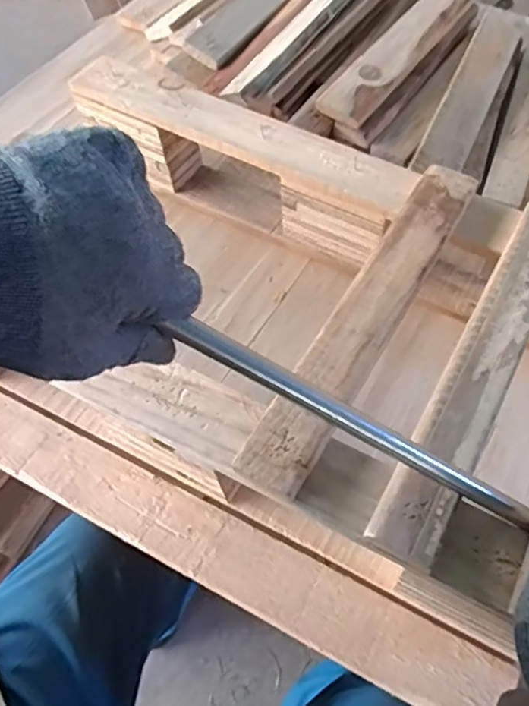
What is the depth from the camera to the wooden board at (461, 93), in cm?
75.5
